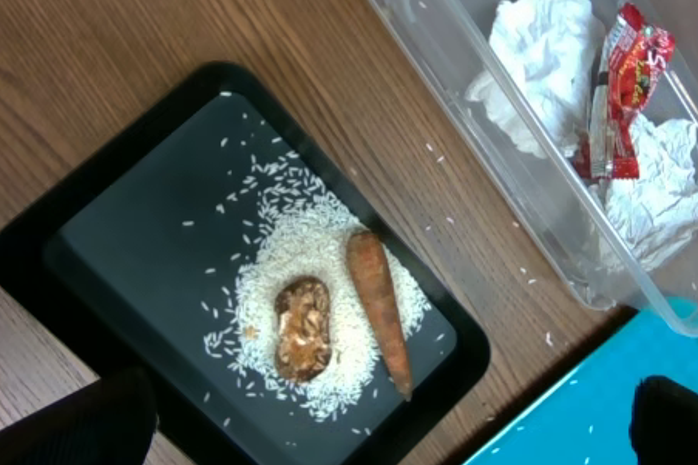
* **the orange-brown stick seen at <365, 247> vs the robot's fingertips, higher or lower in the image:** higher
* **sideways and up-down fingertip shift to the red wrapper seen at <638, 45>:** 18.0 cm right and 2.4 cm up
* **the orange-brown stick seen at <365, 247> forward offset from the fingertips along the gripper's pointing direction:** 21.7 cm
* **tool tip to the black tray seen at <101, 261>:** 29.2 cm
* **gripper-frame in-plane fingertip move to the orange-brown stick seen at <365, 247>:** 2.0 cm left and 9.1 cm down
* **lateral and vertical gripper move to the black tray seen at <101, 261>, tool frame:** 18.8 cm left and 9.4 cm down
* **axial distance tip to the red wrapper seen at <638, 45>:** 31.8 cm
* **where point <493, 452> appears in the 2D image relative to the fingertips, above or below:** below
